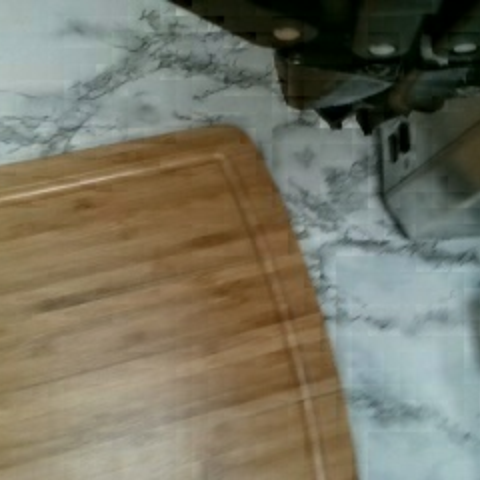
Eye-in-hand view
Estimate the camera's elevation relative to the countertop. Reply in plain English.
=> The camera is at 36.6 cm.
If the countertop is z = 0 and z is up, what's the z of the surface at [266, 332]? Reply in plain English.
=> It's 1.8 cm up.
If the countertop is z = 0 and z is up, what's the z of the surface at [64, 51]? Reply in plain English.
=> Its height is 0.0 cm.
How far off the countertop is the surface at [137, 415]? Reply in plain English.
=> It's 1.9 cm up.
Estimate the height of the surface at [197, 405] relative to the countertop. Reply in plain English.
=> It's 1.8 cm up.
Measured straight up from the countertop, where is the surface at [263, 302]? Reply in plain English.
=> It's 1.8 cm up.
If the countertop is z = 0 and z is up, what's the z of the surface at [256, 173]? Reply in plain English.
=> Its height is 1.9 cm.
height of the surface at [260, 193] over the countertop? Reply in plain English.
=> Its height is 1.9 cm.
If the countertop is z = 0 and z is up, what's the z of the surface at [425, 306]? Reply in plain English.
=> Its height is 0.0 cm.
